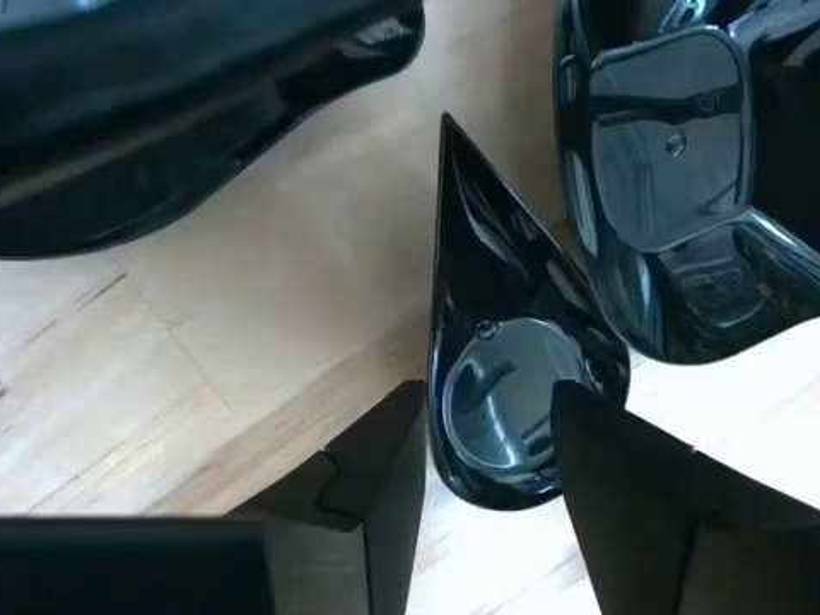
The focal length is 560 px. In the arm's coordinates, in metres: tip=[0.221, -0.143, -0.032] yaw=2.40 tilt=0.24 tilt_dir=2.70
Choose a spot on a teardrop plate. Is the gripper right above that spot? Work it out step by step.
Teardrop plate: pixel (494, 380)
Going straight down, the gripper lands at: (494, 409)
Gap right in the image ≈ 0.000 m
Gap up in the image ≈ 0.006 m
Image right, in the arm's axes = (cos(yaw), sin(yaw)) = (cos(2.40), sin(2.40)) = (-0.737, 0.675)
Image up, in the arm's axes = (-sin(yaw), cos(yaw)) = (-0.675, -0.737)
Move = gap right × image right + gap up × image up = 0.000 × (-0.737, 0.675) + 0.006 × (-0.675, -0.737) = (-0.004, -0.004) m
Target = tip + move = (0.221, -0.143) + (-0.004, -0.004) = (0.217, -0.147) m
Length of the move = √((-0.004)² + (-0.004)²) = 0.006 m
Lined up (within 0.02 m)? 0.006 < 0.02, so yes
